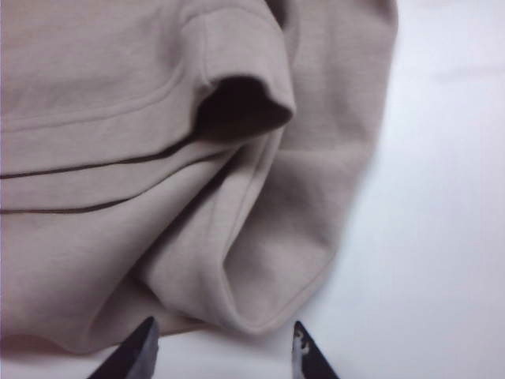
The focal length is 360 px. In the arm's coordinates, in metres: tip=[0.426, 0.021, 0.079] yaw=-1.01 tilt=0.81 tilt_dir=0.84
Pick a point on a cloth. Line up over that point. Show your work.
Cloth: at (188, 141)
Going straight down, the gripper lands at: (236, 322)
Error right in the image ≈ -0.017 m
Error up in the image ≈ 0.057 m
Image right, in the arm's axes = (cos(yaw), sin(yaw)) = (cos(-1.01), sin(-1.01)) = (0.532, -0.847)
Image up, in the arm's axes = (-sin(yaw), cos(yaw)) = (0.847, 0.532)
Move = error right × image right + error up × image up = -0.017 × (0.532, -0.847) + 0.057 × (0.847, 0.532) = (0.039, 0.045) m
Target = tip + move = (0.426, 0.021) + (0.039, 0.045) = (0.465, 0.066) m
Length of the move = √(0.039² + 0.045²) = 0.060 m
Lined up already (within 0.02 m)? 0.060 ≥ 0.02, so no
